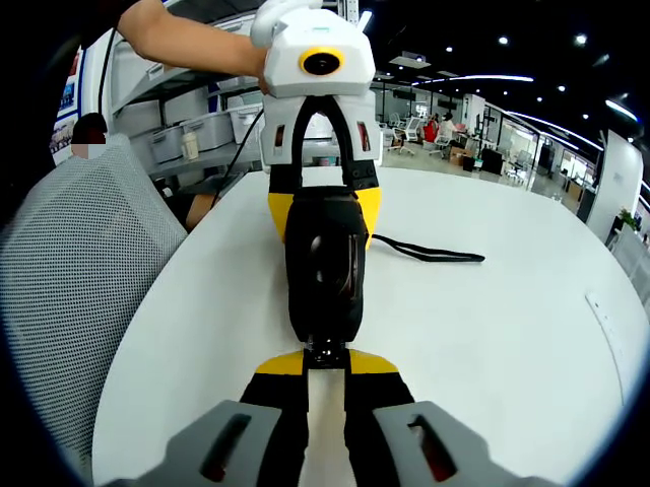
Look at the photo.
Prompt: What's the z-distance of the spot at (451, 369) from the camera? No need to be exact. Write numbers in words.
Response: twelve centimetres

Prompt: At what distance from the camera does the spot at (179, 394) appear? No need to be exact. Write numbers in words.
Response: ten centimetres

Prompt: The tape measure seen at (326, 260) is how far from the camera? No need to be exact. Write numbers in words.
Response: eleven centimetres

Prompt: Which is farther away in this picture, the spot at (414, 327) or the spot at (444, 163)?
Response: the spot at (444, 163)

Prompt: Along the viewing direction, how far away is the spot at (265, 302)? No need to be exact. Write numbers in words.
Response: seventeen centimetres

Prompt: camera to the spot at (398, 343) longer than camera to the spot at (400, 106)?
Response: no

Prompt: Estimate the true distance between the spot at (179, 394) and the tape measure seen at (326, 260). No need to be exact. Write numbers in words.
Response: fourteen centimetres

Prompt: Distance, the spot at (398, 343) to the spot at (451, 369)? No need to be exact. Write numbers in words.
Response: five centimetres

